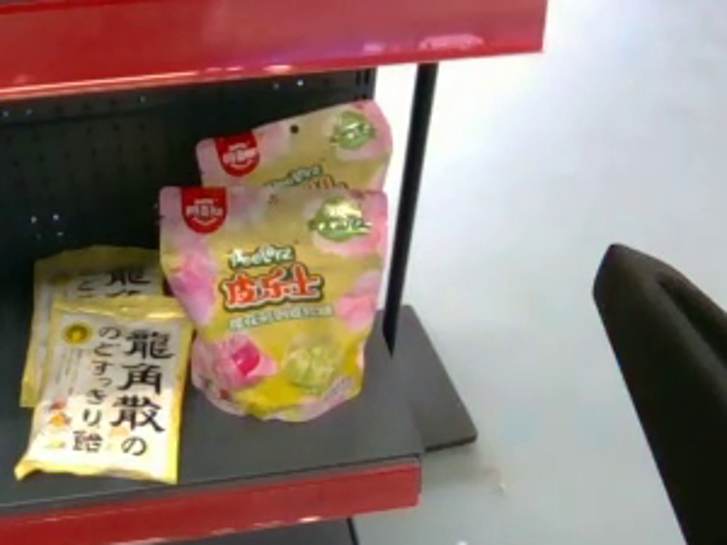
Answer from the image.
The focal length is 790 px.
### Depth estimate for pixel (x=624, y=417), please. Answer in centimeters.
Around 140.6 centimeters.

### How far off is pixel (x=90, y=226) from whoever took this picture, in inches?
31.7 inches or so.

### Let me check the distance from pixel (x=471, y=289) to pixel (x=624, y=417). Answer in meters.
Roughly 0.354 meters in a straight line.

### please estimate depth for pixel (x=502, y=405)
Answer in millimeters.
It's about 1391 millimeters away.

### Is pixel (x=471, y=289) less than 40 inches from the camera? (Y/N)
N

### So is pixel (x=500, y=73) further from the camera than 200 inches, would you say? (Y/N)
N

